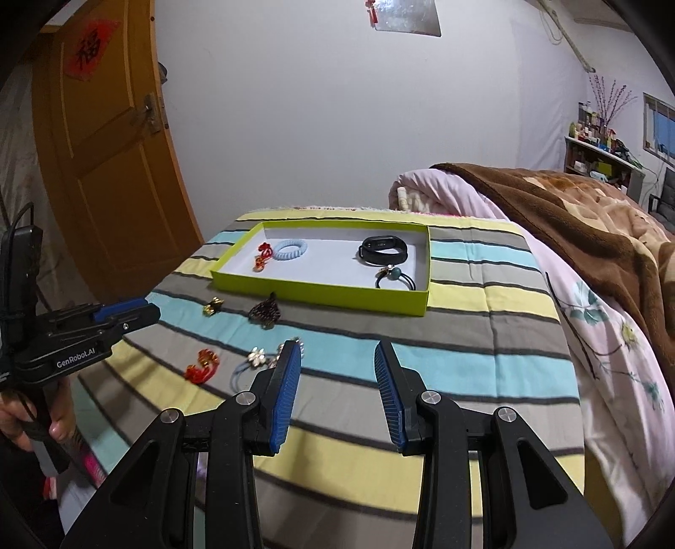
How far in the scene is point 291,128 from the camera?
1.122 m

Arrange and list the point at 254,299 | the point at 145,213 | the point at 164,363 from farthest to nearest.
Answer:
the point at 145,213 > the point at 254,299 > the point at 164,363

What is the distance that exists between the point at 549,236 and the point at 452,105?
1152mm

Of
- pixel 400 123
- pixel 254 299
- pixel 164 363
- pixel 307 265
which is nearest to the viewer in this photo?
pixel 164 363

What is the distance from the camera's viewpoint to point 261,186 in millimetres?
1280

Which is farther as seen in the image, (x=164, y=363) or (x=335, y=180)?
(x=335, y=180)

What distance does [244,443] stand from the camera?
6.0 cm

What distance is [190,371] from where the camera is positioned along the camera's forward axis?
0.734ft

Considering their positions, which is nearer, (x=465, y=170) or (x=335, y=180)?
(x=465, y=170)

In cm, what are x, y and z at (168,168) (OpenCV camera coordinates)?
(-68.0, -47.0, 82.5)

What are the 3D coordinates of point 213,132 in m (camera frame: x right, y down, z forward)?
(-0.624, -0.773, 1.061)

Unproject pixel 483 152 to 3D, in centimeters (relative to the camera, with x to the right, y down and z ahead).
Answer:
(93.7, -82.8, 129.4)

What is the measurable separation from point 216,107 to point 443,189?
1.153m

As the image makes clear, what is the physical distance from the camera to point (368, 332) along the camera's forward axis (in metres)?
0.254

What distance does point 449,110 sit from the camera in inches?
44.50

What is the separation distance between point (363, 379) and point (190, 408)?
16.7 cm

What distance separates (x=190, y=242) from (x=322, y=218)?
2.788 feet

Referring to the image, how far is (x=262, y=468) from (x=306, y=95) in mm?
1377

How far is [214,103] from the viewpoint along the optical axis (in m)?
0.967

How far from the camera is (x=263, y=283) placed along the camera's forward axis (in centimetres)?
29.7

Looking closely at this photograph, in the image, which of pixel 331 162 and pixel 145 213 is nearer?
pixel 145 213

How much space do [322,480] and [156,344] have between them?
0.257 m

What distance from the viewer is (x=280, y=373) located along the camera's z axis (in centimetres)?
9.1
